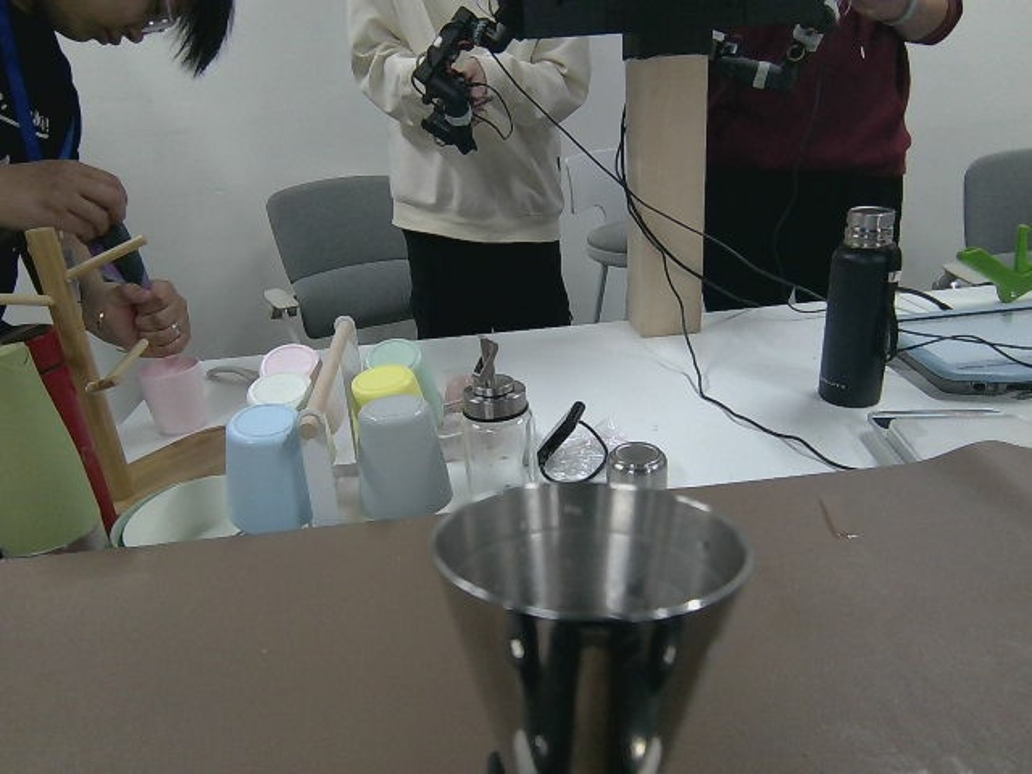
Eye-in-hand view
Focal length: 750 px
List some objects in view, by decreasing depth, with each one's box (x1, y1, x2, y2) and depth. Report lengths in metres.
1. gray office chair: [266, 176, 411, 339]; 2.106 m
2. gray office chair: [963, 148, 1032, 253]; 1.831 m
3. black thermos bottle: [819, 206, 901, 408]; 0.852 m
4. small metal jar: [606, 442, 668, 489]; 0.692 m
5. white bowl: [121, 476, 239, 547]; 0.687 m
6. yellow cup: [352, 364, 422, 411]; 0.627 m
7. gray plastic cup: [358, 395, 453, 519]; 0.567 m
8. blue plastic cup: [226, 405, 311, 534]; 0.559 m
9. green cup: [0, 343, 103, 556]; 0.556 m

